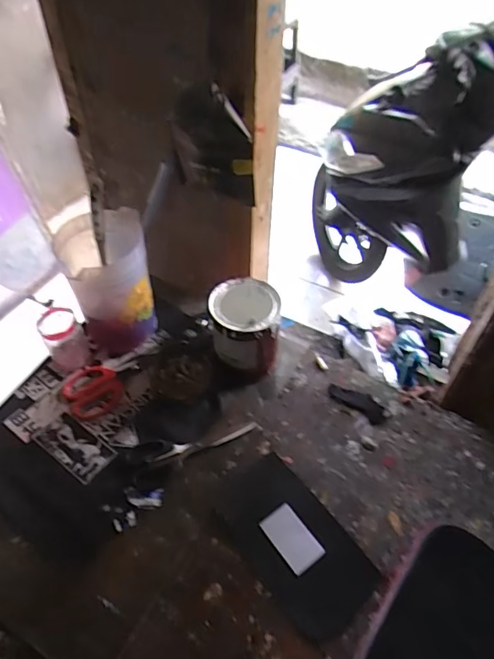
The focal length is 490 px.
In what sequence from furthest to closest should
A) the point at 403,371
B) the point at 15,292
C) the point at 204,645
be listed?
the point at 15,292 → the point at 403,371 → the point at 204,645

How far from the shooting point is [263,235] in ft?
2.860

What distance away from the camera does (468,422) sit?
2.555ft

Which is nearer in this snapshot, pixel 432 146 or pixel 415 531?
pixel 415 531

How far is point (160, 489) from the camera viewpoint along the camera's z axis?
695mm

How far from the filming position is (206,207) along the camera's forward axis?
0.784 meters

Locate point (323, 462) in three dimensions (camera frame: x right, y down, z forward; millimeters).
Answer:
(115, 200, 736)

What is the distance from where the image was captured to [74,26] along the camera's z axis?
732mm

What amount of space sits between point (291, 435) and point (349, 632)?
0.889 feet

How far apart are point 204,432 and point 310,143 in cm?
195.1

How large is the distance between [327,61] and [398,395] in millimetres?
1827

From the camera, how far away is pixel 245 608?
2.014 feet

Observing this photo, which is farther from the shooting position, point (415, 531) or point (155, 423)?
point (155, 423)

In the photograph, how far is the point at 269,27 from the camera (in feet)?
1.908

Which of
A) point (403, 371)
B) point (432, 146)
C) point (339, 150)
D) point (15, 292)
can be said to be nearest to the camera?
point (403, 371)

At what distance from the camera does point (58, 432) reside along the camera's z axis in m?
0.756

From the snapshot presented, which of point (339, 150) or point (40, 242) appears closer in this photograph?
point (339, 150)

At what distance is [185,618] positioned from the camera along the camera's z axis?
609mm

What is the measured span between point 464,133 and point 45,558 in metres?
1.068

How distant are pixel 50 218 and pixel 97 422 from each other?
152.1cm

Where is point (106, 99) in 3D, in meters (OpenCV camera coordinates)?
(-0.215, -0.353, 0.752)

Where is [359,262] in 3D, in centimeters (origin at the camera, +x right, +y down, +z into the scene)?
(39.4, -23.4, 171.6)

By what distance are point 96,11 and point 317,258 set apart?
1.344 m
